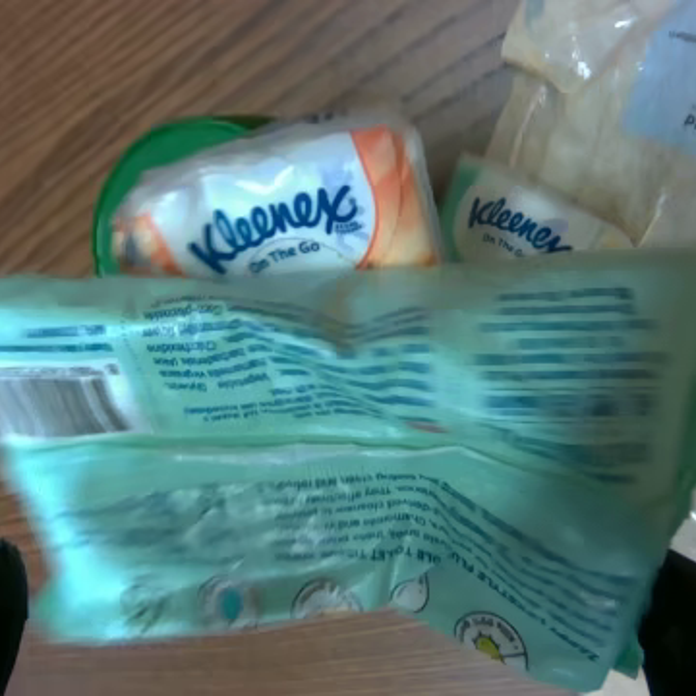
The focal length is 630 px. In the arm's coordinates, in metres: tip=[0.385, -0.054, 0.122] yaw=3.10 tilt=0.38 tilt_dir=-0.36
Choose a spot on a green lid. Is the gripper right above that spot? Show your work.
Green lid: at (178, 138)
Where the gripper would land: (470, 338)
Error right in the picture ≈ -0.054 m
Error up in the picture ≈ 0.063 m
Picture right, in the arm's axes = (cos(yaw), sin(yaw)) = (cos(3.10), sin(3.10)) = (-0.999, 0.042)
Picture up, in the arm's axes = (-sin(yaw), cos(yaw)) = (-0.042, -0.999)
Move = error right · picture right + error up · picture up = -0.054 · (-0.999, 0.042) + 0.063 · (-0.042, -0.999) = (0.051, -0.065) m
Goal = tip + move = (0.385, -0.054) + (0.051, -0.065) = (0.436, -0.119) m
Length of the move = √(0.051² + (-0.065)²) = 0.083 m
Lined up (within 0.02 m)? 0.083 ≥ 0.02, so no
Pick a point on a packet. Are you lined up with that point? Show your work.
Packet: at (304, 196)
Where the gripper would land: (470, 338)
Error right in the picture ≈ -0.020 m
Error up in the picture ≈ 0.052 m
Picture right, in the arm's axes = (cos(yaw), sin(yaw)) = (cos(3.10), sin(3.10)) = (-0.999, 0.042)
Picture up, in the arm's axes = (-sin(yaw), cos(yaw)) = (-0.042, -0.999)
Move = error right · picture right + error up · picture up = -0.020 · (-0.999, 0.042) + 0.052 · (-0.042, -0.999) = (0.018, -0.053) m
Goal = tip + move = (0.385, -0.054) + (0.018, -0.053) = (0.403, -0.107) m
Length of the move = √(0.018² + (-0.053)²) = 0.056 m
Lined up (within 0.02 m)? 0.056 ≥ 0.02, so no
